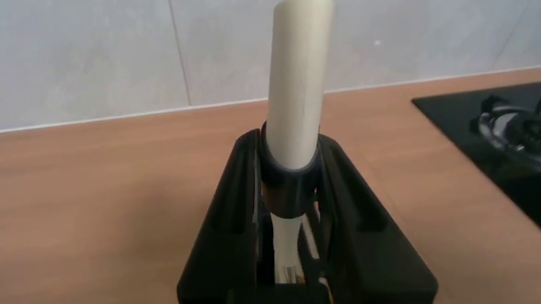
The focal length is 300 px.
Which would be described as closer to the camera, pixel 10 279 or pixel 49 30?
pixel 10 279

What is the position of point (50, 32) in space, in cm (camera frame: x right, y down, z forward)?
(-40.2, -21.8, 52.9)

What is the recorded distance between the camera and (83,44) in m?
0.556

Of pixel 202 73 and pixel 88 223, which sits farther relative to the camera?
pixel 202 73

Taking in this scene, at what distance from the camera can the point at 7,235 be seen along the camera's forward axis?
421mm

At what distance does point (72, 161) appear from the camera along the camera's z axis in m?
0.536

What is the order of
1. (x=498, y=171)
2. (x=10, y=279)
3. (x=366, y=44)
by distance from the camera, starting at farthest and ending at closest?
(x=366, y=44) → (x=498, y=171) → (x=10, y=279)

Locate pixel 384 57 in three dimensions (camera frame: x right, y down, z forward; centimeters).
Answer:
(28.5, -23.7, 74.8)

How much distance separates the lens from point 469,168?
583 millimetres

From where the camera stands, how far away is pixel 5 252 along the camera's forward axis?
403 mm

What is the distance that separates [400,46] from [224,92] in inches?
17.69

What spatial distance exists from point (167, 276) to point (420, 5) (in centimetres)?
75.0

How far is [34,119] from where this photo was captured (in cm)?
62.6

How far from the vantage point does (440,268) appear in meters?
0.425

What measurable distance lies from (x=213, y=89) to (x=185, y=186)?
27.5 centimetres

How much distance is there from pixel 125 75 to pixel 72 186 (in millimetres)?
256

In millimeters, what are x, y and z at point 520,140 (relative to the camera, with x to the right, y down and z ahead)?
(535, -24, 633)

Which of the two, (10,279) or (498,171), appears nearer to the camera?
(10,279)

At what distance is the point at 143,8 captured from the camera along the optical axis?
542 millimetres

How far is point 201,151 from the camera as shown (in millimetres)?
574

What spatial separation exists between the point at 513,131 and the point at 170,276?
0.746 meters

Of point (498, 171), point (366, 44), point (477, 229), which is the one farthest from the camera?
point (366, 44)

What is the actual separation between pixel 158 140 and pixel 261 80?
0.273 meters
